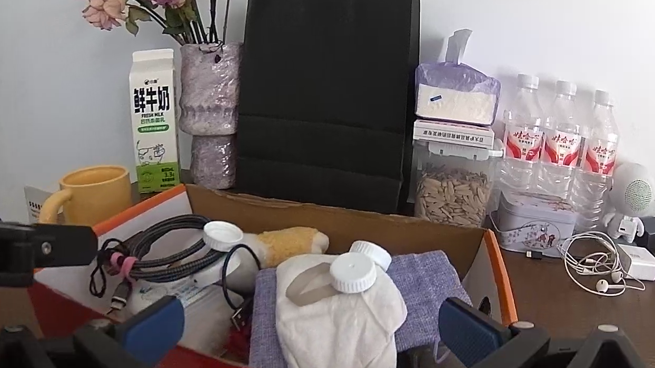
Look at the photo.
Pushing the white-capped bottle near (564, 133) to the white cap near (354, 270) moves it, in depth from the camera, closer
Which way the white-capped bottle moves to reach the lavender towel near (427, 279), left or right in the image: left.
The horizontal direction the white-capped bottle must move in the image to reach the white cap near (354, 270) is left.
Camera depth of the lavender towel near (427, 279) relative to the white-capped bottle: closer.
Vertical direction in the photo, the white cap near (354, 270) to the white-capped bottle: up.
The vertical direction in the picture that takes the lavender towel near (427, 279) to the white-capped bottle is up.
